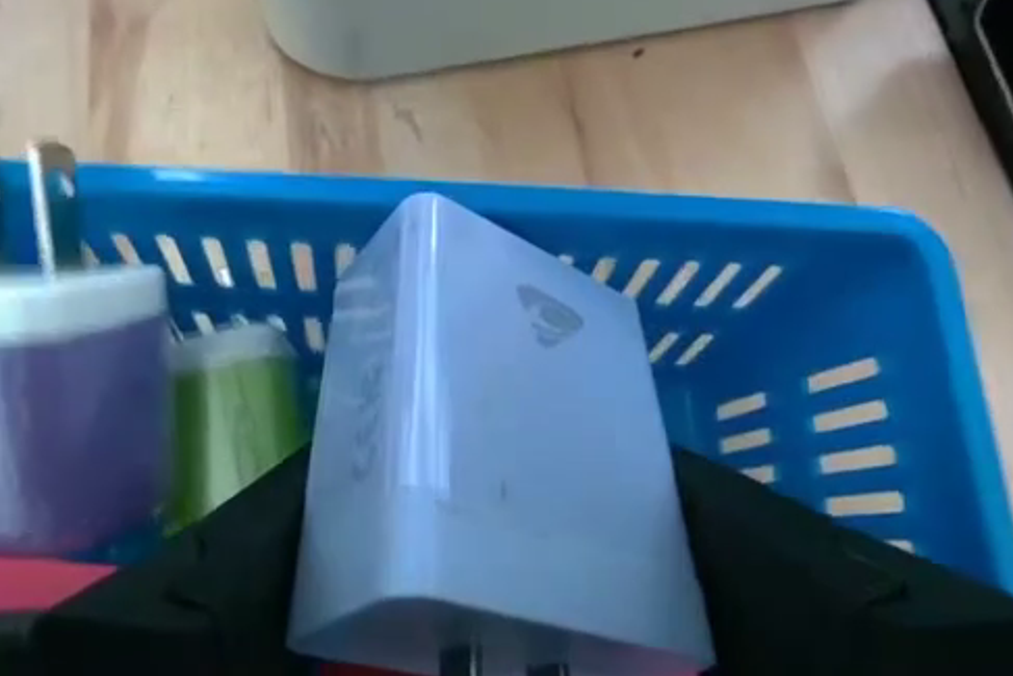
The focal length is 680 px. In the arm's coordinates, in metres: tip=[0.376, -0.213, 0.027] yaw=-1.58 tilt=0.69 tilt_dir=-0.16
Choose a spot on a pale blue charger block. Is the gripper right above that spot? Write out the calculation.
Pale blue charger block: pixel (477, 454)
Spot straight below the gripper: (483, 463)
Error right in the image ≈ -0.009 m
Error up in the image ≈ -0.005 m
Image right, in the arm's axes = (cos(yaw), sin(yaw)) = (cos(-1.58), sin(-1.58)) = (-0.009, -1.000)
Image up, in the arm's axes = (-sin(yaw), cos(yaw)) = (1.000, -0.009)
Move = error right × image right + error up × image up = -0.009 × (-0.009, -1.000) + (-0.005) × (1.000, -0.009) = (-0.005, 0.009) m
Target = tip + move = (0.376, -0.213) + (-0.005, 0.009) = (0.371, -0.204) m
Distance to move = √((-0.005)² + 0.009²) = 0.010 m
Lined up (within 0.02 m)? 0.010 < 0.02, so yes
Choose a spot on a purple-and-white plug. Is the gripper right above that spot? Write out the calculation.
Purple-and-white plug: pixel (13, 400)
Spot straight below the gripper: (483, 463)
Error right in the image ≈ -0.064 m
Error up in the image ≈ 0.002 m
Image right, in the arm's axes = (cos(yaw), sin(yaw)) = (cos(-1.58), sin(-1.58)) = (-0.009, -1.000)
Image up, in the arm's axes = (-sin(yaw), cos(yaw)) = (1.000, -0.009)
Move = error right × image right + error up × image up = -0.064 × (-0.009, -1.000) + 0.002 × (1.000, -0.009) = (0.003, 0.064) m
Target = tip + move = (0.376, -0.213) + (0.003, 0.064) = (0.379, -0.149) m
Distance to move = √(0.003² + 0.064²) = 0.064 m
Lined up (within 0.02 m)? 0.064 ≥ 0.02, so no
